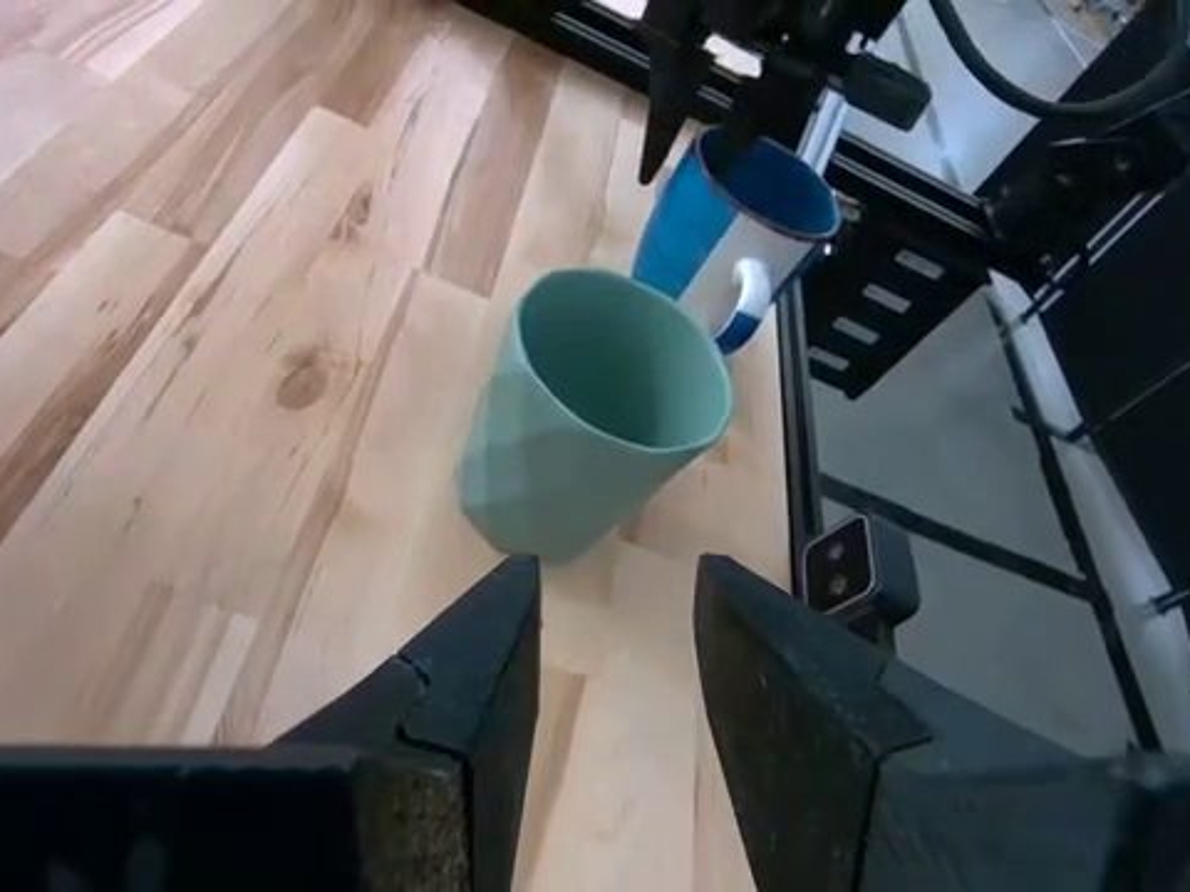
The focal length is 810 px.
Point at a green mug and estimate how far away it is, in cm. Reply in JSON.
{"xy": [581, 484], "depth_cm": 28.7}
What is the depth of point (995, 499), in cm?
208.9
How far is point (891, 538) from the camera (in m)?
0.360
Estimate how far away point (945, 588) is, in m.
1.802
